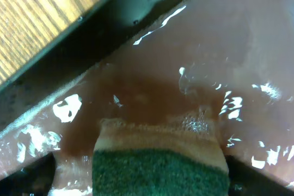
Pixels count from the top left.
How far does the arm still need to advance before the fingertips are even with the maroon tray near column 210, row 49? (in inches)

Roughly 0.3 in.

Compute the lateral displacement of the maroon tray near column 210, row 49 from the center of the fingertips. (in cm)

Maybe 3.1 cm right.

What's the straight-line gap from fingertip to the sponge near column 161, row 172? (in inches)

The fingertips are 1.2 in from the sponge near column 161, row 172.

